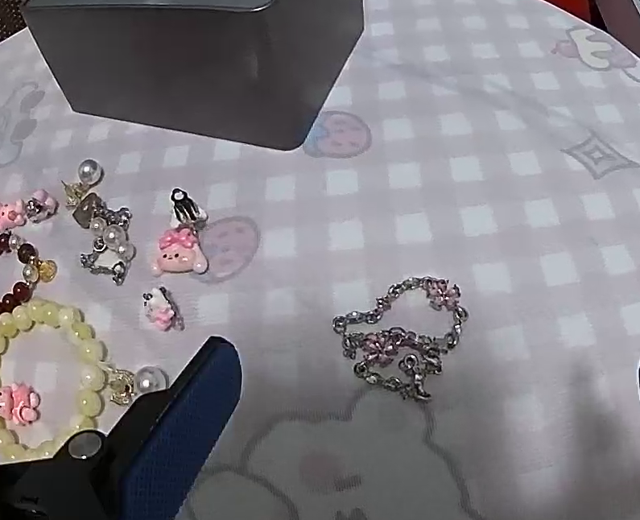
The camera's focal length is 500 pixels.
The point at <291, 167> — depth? Around 19.8 cm.
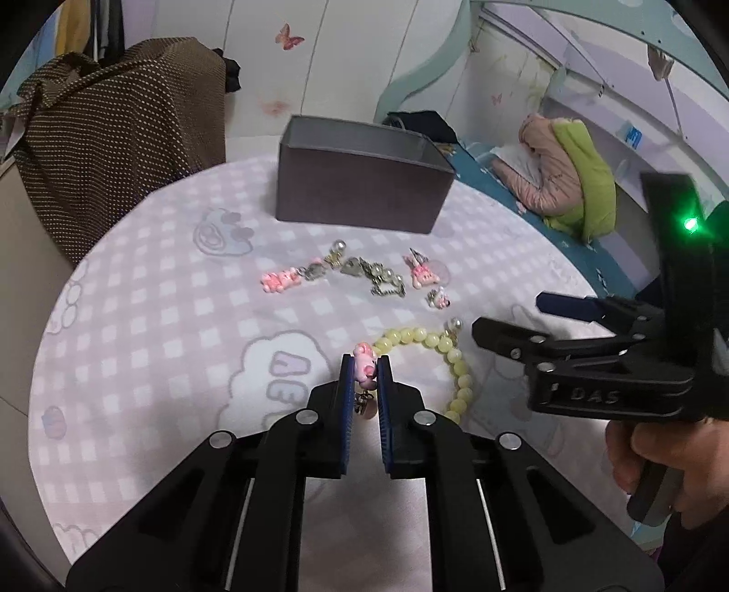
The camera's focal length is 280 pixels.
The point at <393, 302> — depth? Around 19.1 cm.
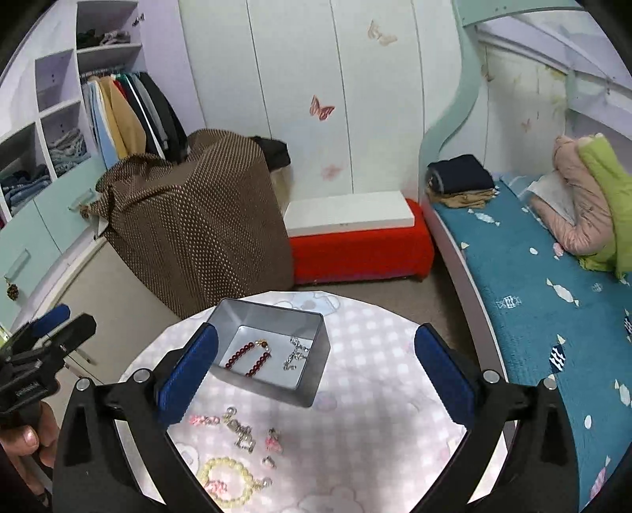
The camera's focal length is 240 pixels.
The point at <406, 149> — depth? Around 112.3 cm.
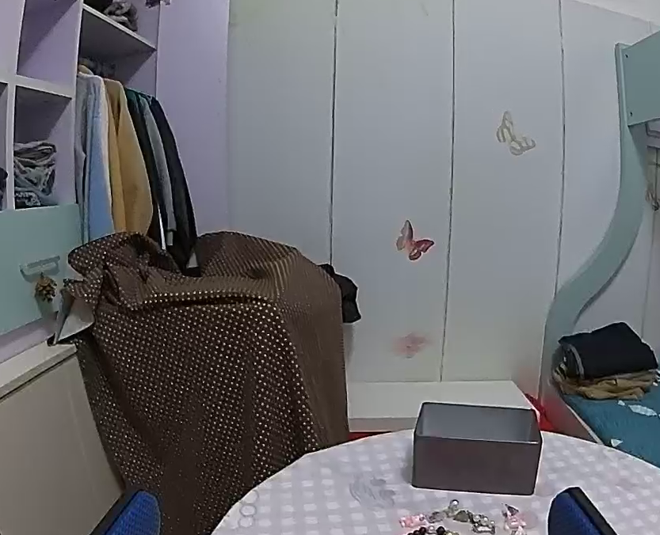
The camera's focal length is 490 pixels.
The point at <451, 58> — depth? Around 152.2 cm.
